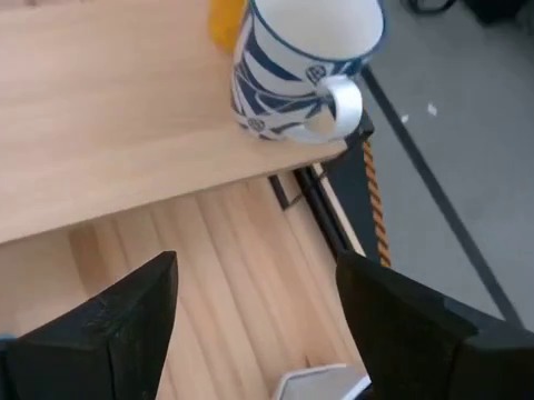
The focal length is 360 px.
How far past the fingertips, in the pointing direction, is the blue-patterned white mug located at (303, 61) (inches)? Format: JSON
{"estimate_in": 4.8}
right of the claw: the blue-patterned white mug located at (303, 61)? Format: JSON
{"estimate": true}
